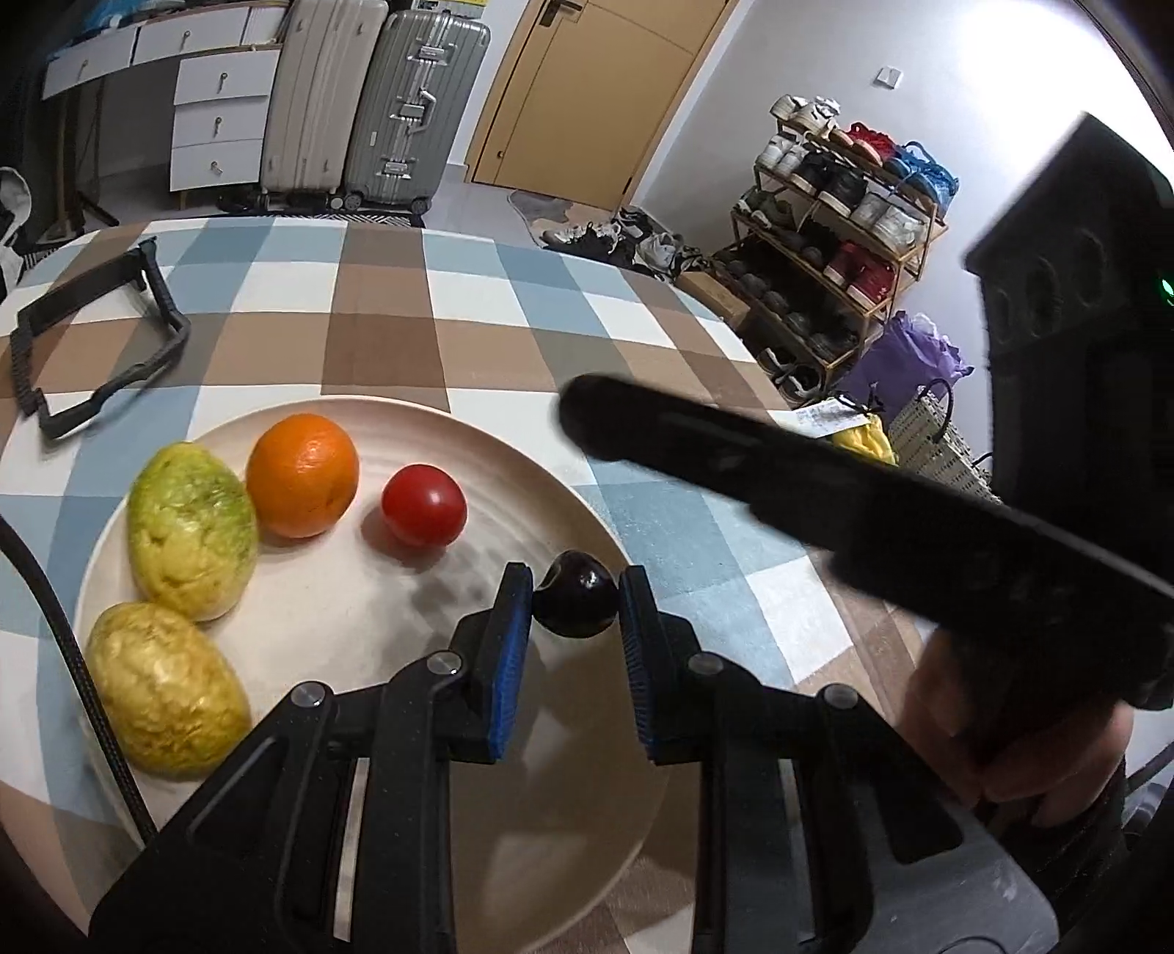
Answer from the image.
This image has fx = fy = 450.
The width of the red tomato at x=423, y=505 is 3.1cm.
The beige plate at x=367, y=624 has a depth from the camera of 13.3cm.
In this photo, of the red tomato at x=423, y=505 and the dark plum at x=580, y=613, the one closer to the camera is the dark plum.
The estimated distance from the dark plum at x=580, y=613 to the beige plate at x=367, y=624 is 7.3cm.
